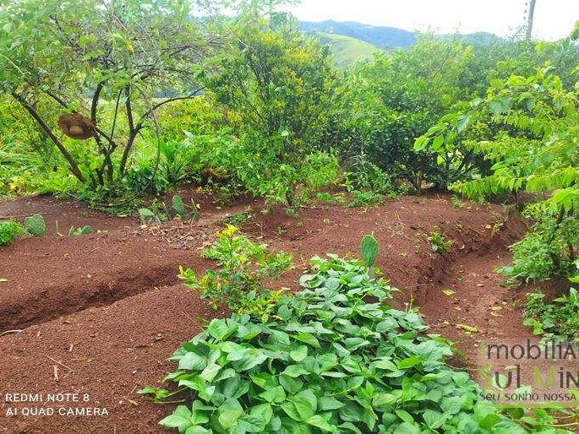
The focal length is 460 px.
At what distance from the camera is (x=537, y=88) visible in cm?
241

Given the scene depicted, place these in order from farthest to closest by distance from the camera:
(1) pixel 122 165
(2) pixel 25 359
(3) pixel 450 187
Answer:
1. (1) pixel 122 165
2. (3) pixel 450 187
3. (2) pixel 25 359

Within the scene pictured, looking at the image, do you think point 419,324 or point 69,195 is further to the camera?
point 69,195

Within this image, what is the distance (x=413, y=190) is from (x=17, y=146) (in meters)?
6.61

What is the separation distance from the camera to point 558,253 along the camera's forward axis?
342cm

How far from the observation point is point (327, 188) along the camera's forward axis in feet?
21.7

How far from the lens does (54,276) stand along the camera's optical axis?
3.21 m

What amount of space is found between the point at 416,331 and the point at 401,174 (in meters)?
4.01

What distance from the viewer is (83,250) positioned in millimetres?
3710

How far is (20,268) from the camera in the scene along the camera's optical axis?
3360mm

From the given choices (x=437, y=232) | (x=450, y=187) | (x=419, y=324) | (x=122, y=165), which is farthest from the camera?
(x=122, y=165)

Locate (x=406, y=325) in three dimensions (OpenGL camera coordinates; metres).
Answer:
(0.68, -0.63, -2.67)

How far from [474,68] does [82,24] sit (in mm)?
5112

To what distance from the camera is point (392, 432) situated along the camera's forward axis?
1959 mm

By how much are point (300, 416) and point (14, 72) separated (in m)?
4.11

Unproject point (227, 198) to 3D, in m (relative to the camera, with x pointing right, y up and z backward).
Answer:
(-0.80, 0.24, -6.04)

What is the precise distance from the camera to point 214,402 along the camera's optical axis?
191 cm

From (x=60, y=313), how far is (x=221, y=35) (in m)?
3.36

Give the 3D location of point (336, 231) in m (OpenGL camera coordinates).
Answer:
(0.44, -0.14, -4.27)

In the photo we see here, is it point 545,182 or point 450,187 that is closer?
point 545,182

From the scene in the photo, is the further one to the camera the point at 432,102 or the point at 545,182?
the point at 432,102

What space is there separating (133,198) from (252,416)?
14.1 feet

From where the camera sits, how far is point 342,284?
9.38 feet
